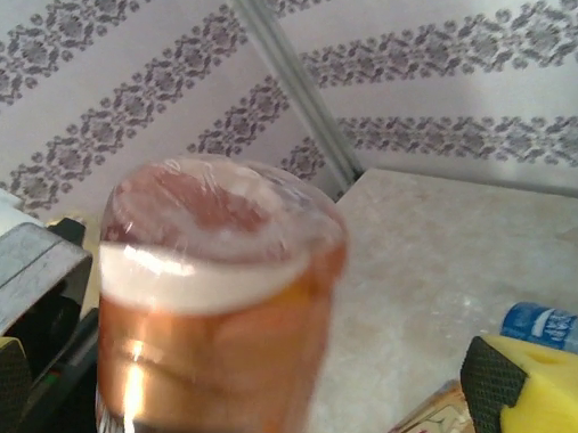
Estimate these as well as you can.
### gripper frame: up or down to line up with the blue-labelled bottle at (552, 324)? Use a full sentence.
To aim directly at the blue-labelled bottle at (552, 324), the end effector must shift, in its own frame, down.

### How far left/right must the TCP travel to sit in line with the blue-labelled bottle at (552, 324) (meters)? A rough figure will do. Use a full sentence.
Measured left/right from the fingertips, the blue-labelled bottle at (552, 324) sits 0.25 m right.

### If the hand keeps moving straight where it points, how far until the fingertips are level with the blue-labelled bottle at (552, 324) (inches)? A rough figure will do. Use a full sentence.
Measured along the approach axis, the fingertips are short of the blue-labelled bottle at (552, 324) by 8 in.

